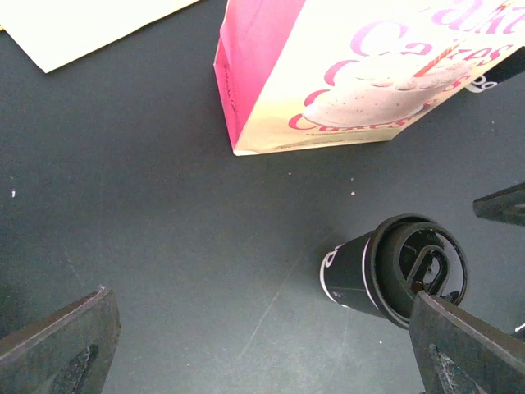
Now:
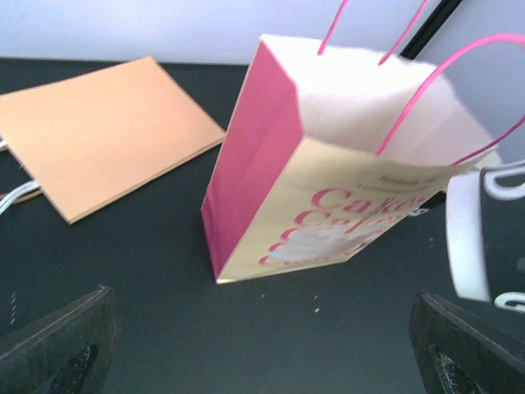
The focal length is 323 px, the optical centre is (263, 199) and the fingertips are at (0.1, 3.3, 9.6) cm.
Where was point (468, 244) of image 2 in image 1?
out of view
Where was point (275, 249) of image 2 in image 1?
[311, 102]
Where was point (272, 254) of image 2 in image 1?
[307, 111]
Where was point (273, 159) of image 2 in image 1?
out of view
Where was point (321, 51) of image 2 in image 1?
out of view
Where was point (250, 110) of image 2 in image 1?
out of view
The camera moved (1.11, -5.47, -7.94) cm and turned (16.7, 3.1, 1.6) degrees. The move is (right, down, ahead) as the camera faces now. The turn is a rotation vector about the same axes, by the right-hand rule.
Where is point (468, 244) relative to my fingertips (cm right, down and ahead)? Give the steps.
Match in image 1: out of view, so can't triangulate
Estimated depth ≈ 13.5 cm
Right of the camera = (x - centre x) * depth / focal length = (468 - 263) * 13.5 / 323 = 8.6 cm
Down from the camera = (y - centre y) * depth / focal length = (244 - 199) * 13.5 / 323 = 1.9 cm
From the fingertips = (right, down, depth) - fingertips = (8.6, 1.9, 13.5) - (0.1, 3.3, 9.6) = (8.5, -1.4, 3.9) cm
Between the fingers? no
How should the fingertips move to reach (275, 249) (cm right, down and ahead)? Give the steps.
Match in image 1: (311, 102)
Lens distortion: small
Without the rotation = (311, 102) rotated by (-16.7, -3.1, -1.6) degrees = (290, 198)
Disparity in y = 198 - 249 = -51 px
Pixels from centre = 198 - 199 = -1 px
Depth = (focal length * move down - pixels from centre * move ahead) / disparity = (323 * (-5.47) - (-1) * (-7.94)) / (-51) = (-1766.81 - 7.94) / (-51) = -1774.75 / (-51) = 34.8 cm
Right of the camera = (x - centre x) * depth / focal length = (275 - 263) * 34.8 / 323 = 1.3 cm
Down from the camera = (y - centre y) * depth / focal length = (249 - 199) * 34.8 / 323 = 5.4 cm
From the fingertips = (right, down, depth) - fingertips = (1.3, 5.4, 34.8) - (0.1, 3.3, 9.6) = (1.2, 2.1, 25.2) cm
Between the fingers? no
